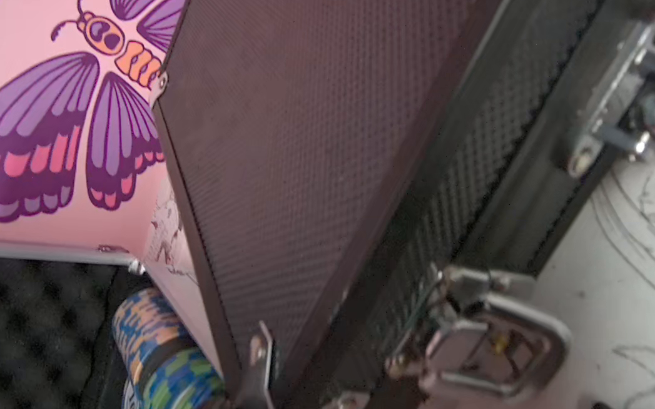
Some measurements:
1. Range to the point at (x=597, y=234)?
97 millimeters.
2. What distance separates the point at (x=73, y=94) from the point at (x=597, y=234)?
452 millimeters.
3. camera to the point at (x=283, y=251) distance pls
101 millimeters.
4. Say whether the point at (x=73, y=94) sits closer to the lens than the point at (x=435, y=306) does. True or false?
False.
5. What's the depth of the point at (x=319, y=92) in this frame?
102 millimeters.
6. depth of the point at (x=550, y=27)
66 millimeters.
